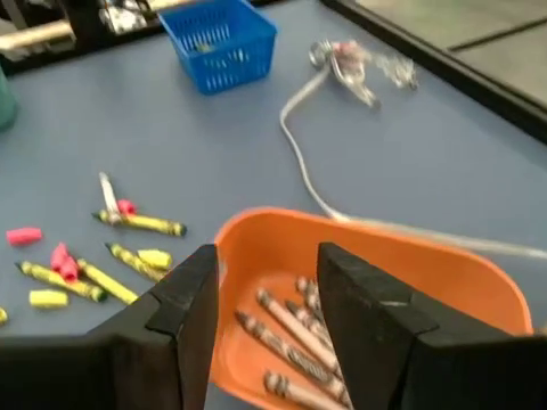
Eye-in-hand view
<question>Tell me whether the orange tray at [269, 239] is left or right of the end effector.</question>
<answer>right</answer>
<question>Could you work out how far sideways the hand needs to shift to line up with the crayon at [35, 271]? Round it.</question>
<answer>left 0.16 meters</answer>
<question>how far forward must the claw go to be level with the crayon at [35, 271]
Round it.</question>
<answer>approximately 0.16 meters</answer>
<question>How far forward is the orange tray, measured from the fingertips along where the gripper points? Round it.</question>
<answer>approximately 0.12 meters</answer>
